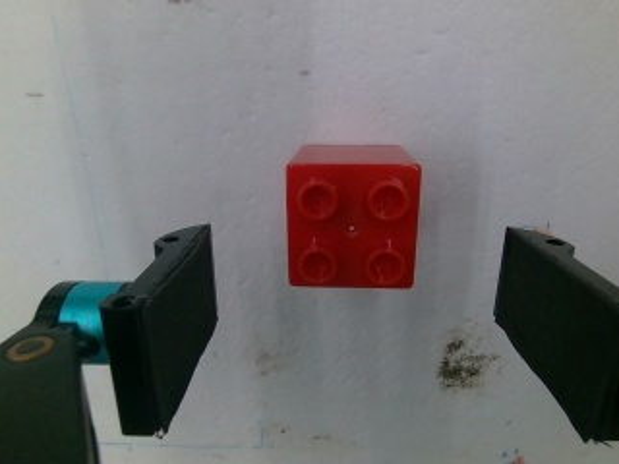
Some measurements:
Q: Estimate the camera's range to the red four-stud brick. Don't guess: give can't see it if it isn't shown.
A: 99 mm
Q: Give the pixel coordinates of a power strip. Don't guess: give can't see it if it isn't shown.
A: can't see it
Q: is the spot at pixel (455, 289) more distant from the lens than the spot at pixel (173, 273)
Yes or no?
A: yes
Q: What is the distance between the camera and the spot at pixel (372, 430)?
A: 166 mm
